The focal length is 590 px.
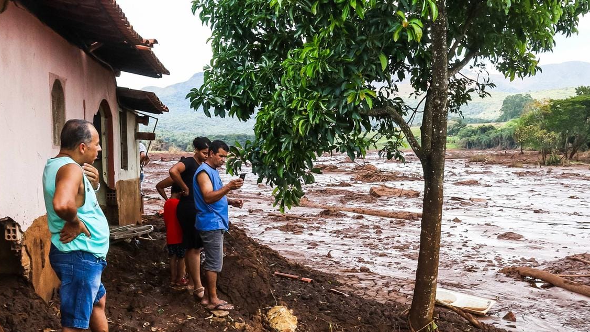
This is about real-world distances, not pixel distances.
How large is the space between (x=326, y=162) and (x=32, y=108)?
37.1m

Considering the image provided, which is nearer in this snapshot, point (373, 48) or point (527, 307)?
point (373, 48)

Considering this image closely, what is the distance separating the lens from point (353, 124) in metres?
5.51

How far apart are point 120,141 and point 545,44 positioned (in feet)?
25.2

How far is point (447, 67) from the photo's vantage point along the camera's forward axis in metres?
6.64

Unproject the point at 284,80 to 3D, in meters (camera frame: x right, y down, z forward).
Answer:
(-0.10, -0.78, 5.43)

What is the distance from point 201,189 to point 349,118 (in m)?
1.56

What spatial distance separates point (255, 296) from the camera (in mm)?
6680

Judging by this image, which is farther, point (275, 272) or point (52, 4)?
point (275, 272)

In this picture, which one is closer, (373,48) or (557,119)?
(373,48)

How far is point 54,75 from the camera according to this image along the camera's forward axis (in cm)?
700

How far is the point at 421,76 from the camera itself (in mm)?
7118

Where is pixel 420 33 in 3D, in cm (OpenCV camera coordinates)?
(105, -110, 491)

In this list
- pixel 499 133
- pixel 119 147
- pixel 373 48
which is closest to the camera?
pixel 373 48

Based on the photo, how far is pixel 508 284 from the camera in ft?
32.7

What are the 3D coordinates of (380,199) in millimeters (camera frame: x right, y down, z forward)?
(3314, 1315, 22600)

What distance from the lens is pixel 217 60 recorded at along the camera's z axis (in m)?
6.76

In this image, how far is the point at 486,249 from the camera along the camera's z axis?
1298cm

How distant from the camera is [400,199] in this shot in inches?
885

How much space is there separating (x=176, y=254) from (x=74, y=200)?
3.40 metres

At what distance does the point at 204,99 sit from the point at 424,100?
2483mm

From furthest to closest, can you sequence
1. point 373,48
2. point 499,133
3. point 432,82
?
point 499,133 → point 432,82 → point 373,48

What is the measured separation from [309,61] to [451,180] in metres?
27.1
